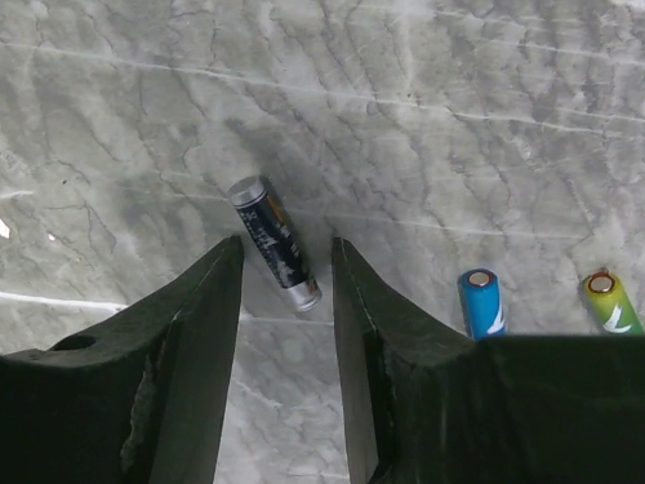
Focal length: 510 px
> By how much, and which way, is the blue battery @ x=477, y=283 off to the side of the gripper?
It's 6 centimeters to the right.
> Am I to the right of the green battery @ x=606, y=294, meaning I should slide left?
nope
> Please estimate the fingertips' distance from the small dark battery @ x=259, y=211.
roughly 2 centimeters
